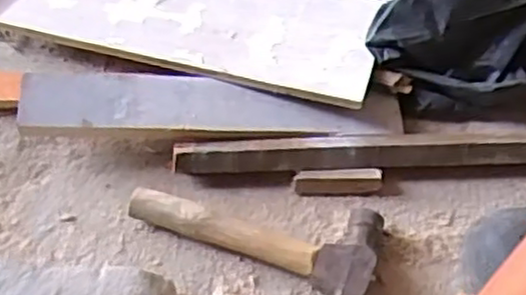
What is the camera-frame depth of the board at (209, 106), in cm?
69.0
